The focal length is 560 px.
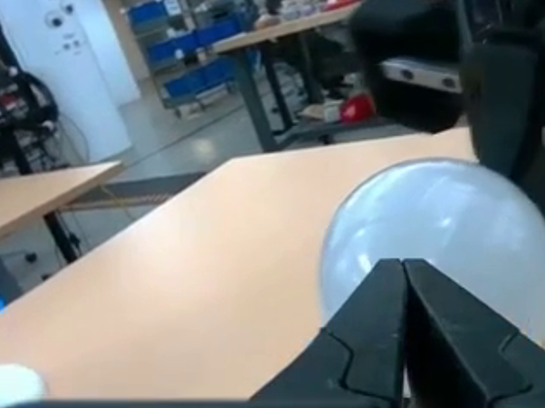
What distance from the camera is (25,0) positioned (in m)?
5.017

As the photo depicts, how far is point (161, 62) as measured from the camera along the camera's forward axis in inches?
234.75

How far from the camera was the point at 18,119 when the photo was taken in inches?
95.01

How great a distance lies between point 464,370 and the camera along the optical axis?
0.064 meters

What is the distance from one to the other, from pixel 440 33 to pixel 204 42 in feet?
18.961

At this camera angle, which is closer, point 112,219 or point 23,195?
point 23,195

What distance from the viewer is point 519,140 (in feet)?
0.567

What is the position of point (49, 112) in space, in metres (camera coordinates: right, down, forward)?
(-0.923, -0.385, 2.477)

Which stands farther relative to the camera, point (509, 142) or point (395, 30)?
point (395, 30)

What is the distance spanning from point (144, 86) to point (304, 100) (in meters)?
2.920

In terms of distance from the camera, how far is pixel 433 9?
0.710 feet

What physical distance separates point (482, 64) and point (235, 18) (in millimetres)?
5676

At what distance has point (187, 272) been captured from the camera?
2.960 feet

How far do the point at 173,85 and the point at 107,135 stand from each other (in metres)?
0.794

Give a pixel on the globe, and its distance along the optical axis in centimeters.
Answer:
(438, 238), 12.9 centimeters

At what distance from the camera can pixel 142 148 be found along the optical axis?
18.137 feet

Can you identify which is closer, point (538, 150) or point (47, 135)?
point (538, 150)

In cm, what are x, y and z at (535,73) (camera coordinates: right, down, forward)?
(8.8, -4.4, 17.5)
